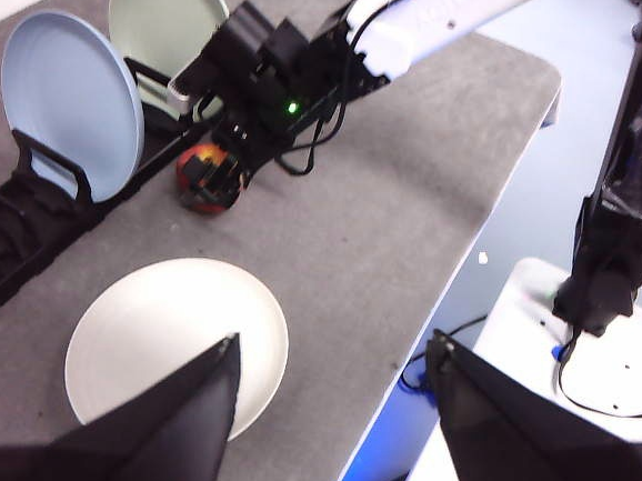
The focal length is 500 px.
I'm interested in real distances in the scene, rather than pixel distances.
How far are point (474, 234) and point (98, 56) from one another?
46.2 cm

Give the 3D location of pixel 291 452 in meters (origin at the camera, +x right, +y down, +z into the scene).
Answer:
(-0.026, 0.191, 0.454)

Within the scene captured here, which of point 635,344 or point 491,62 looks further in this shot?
point 491,62

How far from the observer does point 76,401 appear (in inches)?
17.73

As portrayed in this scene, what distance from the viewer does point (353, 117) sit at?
28.56 inches

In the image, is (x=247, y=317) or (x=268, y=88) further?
(x=247, y=317)

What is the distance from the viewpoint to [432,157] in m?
0.69

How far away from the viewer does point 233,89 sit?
489 millimetres

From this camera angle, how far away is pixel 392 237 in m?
0.60

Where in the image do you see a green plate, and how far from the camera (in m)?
[163,20], 0.636 m

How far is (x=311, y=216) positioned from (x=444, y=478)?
320mm

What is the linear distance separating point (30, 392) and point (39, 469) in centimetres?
49.8

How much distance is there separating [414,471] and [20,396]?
36.9 centimetres

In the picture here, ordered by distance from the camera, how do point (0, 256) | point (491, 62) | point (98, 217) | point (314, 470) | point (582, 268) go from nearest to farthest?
1. point (314, 470)
2. point (582, 268)
3. point (0, 256)
4. point (98, 217)
5. point (491, 62)

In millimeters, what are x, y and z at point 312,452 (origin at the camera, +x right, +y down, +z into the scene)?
(-7, 192, 455)

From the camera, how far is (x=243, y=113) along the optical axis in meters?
0.51

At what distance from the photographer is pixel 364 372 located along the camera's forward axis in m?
0.50

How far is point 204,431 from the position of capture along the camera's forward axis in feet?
0.34
